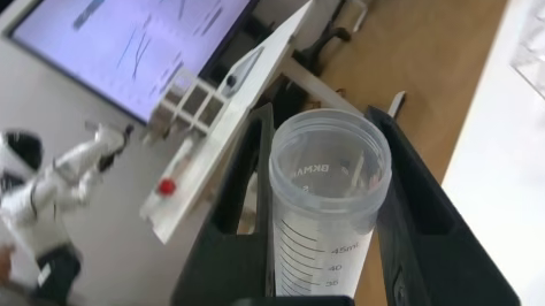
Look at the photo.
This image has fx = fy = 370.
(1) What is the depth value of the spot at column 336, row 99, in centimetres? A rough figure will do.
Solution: ~173 cm
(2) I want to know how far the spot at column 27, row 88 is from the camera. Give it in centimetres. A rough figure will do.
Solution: ~261 cm
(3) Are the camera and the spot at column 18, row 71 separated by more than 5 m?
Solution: Nope
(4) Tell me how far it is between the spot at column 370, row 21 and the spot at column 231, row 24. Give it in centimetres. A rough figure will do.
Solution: ~112 cm
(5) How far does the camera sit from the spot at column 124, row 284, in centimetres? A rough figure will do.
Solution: ~290 cm
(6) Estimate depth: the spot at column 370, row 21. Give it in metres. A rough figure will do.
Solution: ~2.92 m
